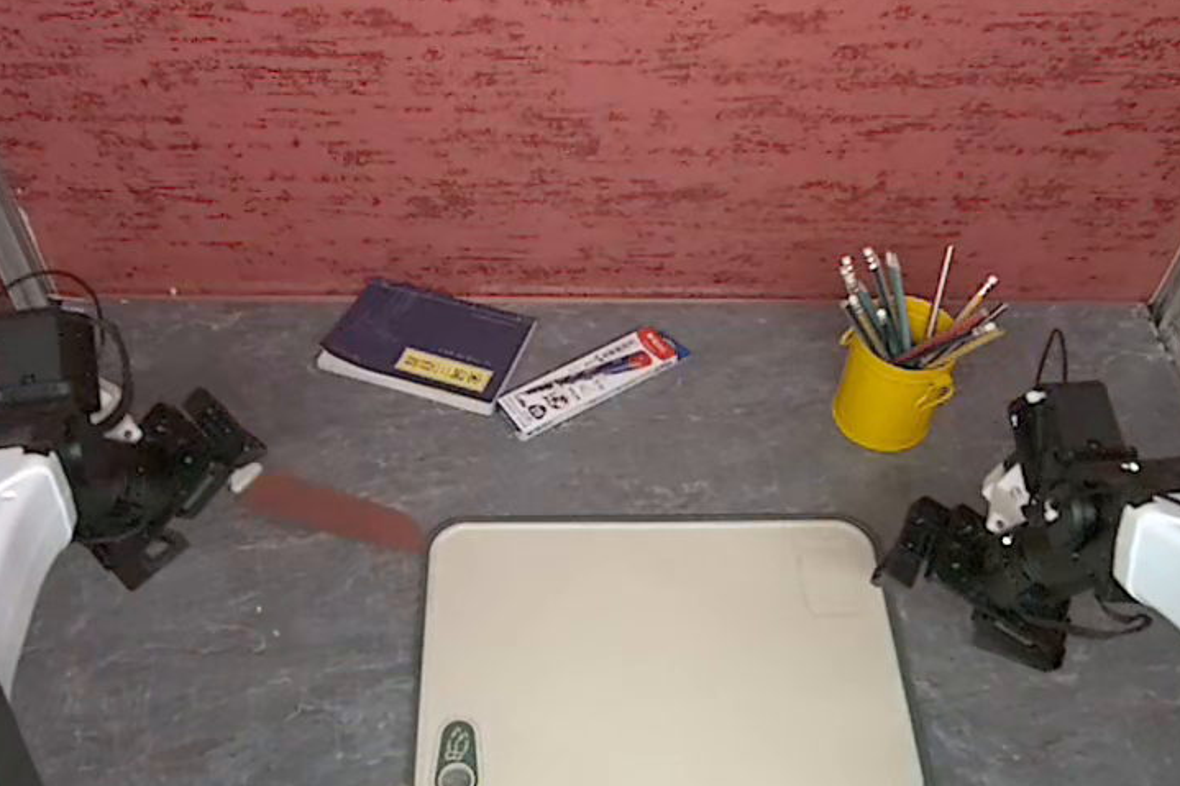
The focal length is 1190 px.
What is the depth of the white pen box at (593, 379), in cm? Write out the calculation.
Actual size ≈ 18.8 cm
Endpoints: (511, 420), (675, 338)
Size in the image = √((675 - 511)² + (420 - 338)²) = 183 px
Depth = focal length · actual size / size in the image = 1190 · 18.8 / 183 = 122.3 cm
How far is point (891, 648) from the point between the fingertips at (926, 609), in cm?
7.3
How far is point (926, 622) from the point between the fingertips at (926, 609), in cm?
9.0
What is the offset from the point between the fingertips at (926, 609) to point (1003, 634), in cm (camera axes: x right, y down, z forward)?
2.5, 0.2, -9.1
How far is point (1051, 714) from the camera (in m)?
0.956
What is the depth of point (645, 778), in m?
0.909
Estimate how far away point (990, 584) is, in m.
0.808
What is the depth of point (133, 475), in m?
0.758
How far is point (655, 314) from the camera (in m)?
1.237
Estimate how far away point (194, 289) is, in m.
1.266
